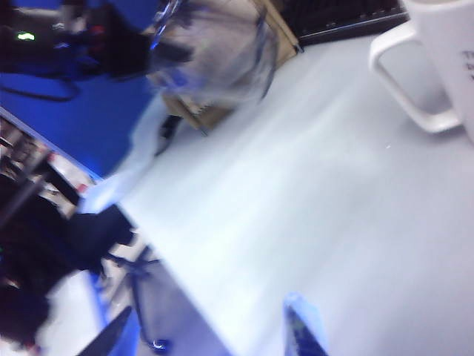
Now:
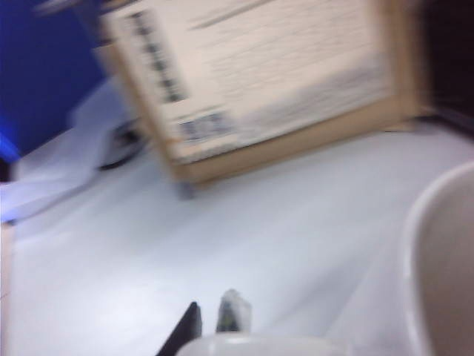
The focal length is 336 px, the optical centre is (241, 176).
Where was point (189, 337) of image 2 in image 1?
on the gripper
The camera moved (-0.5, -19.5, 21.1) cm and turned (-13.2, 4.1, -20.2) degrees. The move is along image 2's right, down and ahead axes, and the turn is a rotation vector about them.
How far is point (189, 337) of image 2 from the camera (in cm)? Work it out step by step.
In image 1: it moves with the camera, so can't triangulate
Estimated depth ≈ 8.1 cm
